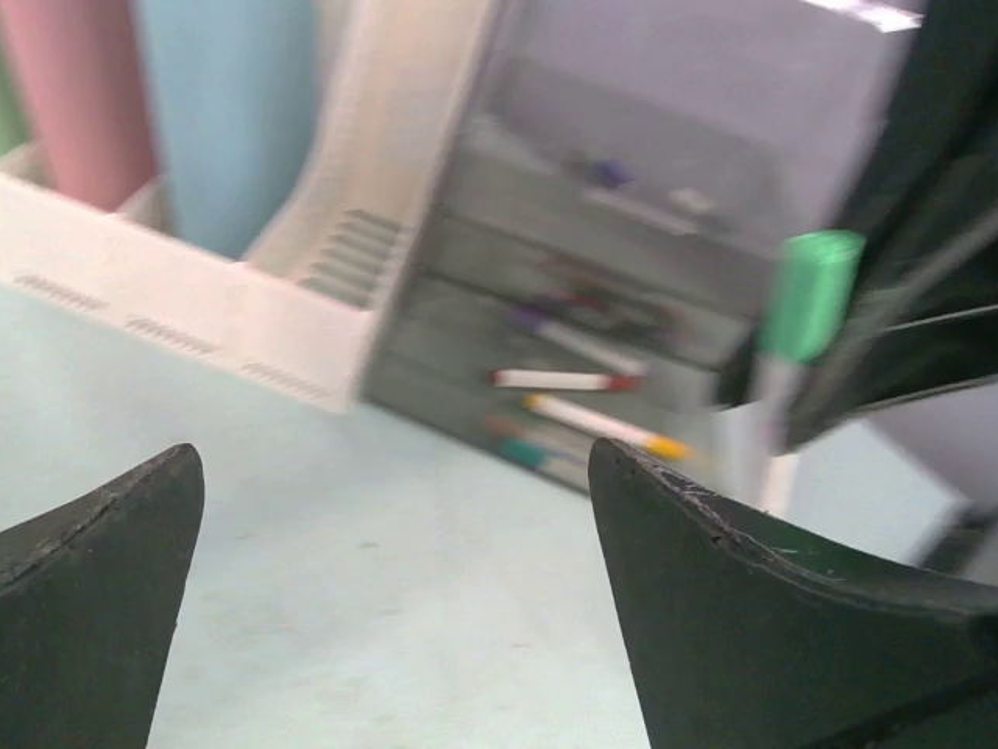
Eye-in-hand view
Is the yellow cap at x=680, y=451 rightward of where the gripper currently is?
Yep
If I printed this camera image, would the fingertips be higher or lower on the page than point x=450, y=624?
Higher
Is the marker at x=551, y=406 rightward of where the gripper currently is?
Yep
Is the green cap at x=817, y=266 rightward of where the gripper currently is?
Yep
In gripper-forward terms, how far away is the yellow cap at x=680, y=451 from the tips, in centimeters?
19.5 centimeters
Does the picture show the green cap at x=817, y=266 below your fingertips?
Nope
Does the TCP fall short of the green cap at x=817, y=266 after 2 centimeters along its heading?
Yep
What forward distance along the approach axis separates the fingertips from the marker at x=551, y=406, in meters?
0.213 meters
